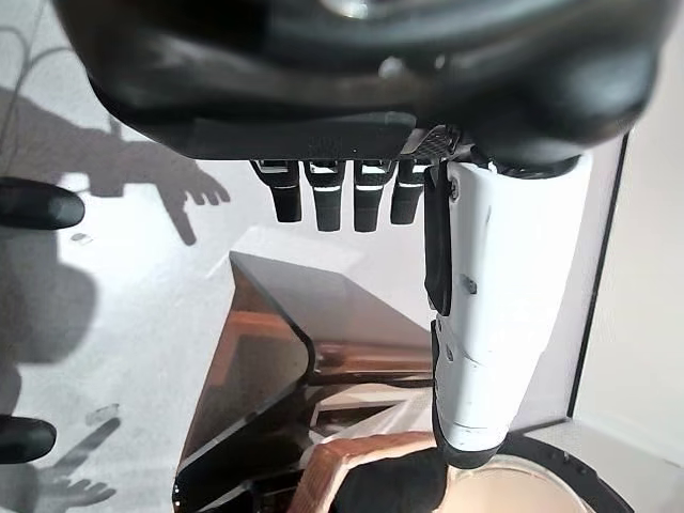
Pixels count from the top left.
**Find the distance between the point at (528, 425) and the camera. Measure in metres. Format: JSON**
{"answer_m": 1.373}

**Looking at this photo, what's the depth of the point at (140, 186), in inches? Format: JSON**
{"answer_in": 21.9}

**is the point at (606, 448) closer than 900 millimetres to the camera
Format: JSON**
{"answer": false}

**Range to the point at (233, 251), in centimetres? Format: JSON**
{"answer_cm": 65.0}

